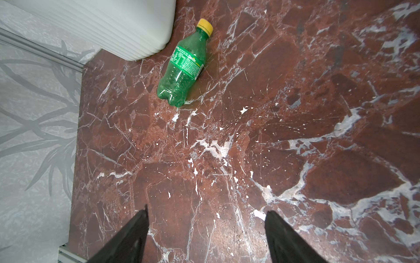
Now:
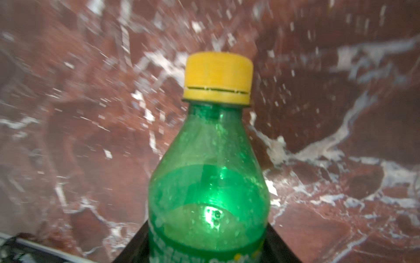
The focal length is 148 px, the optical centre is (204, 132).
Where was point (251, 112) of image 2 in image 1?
[251, 171]
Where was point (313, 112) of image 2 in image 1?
[283, 171]
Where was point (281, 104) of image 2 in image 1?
[266, 167]
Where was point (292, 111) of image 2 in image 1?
[272, 170]
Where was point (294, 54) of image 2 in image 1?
[267, 142]
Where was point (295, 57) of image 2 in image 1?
[268, 143]
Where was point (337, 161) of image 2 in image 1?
[303, 201]
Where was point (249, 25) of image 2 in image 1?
[245, 129]
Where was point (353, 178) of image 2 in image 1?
[315, 212]
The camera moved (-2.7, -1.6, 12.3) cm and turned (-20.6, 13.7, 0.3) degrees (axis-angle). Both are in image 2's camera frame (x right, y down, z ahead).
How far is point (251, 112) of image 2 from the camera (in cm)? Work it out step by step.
In image 1: (251, 171)
Lens distortion: small
Without the rotation = (251, 171) rotated by (20.6, -13.7, -0.3) degrees = (213, 116)
Disparity in x = 213 − 251 = -38 px
Pixels from centre = 213 − 204 = 9 px
Depth = (focal length × move right − pixels from centre × move ahead) ÷ disparity = (148 × (-2.7) − 9 × 12.3) ÷ (-38) = (-399.6 − 110.7) ÷ (-38) = -510.3 ÷ (-38) = 13.4 cm
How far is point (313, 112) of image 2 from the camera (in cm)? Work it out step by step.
In image 1: (283, 171)
Lens distortion: small
Without the rotation = (283, 171) rotated by (20.6, -13.7, -0.3) degrees = (240, 115)
Disparity in x = 240 − 313 = -73 px
Pixels from centre = 240 − 204 = 36 px
Depth = (focal length × move right − pixels from centre × move ahead) ÷ disparity = (148 × (-2.7) − 36 × 12.3) ÷ (-73) = (-399.6 − 442.8) ÷ (-73) = -842.4 ÷ (-73) = 11.5 cm
